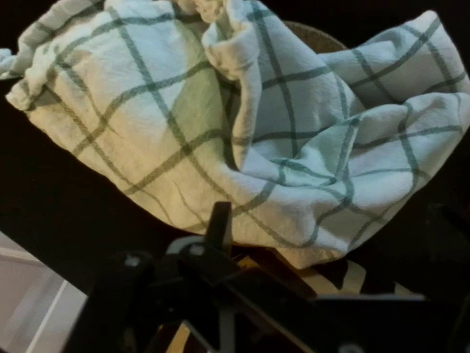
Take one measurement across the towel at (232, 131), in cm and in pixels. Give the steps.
Actual size ≈ 26.4 cm
Opposite edges: (29, 119), (455, 145)
Size in pixels = √((455 − 29)² + (145 − 119)²) = 427 px
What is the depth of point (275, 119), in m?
0.232
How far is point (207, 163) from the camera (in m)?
0.165
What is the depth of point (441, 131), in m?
0.221
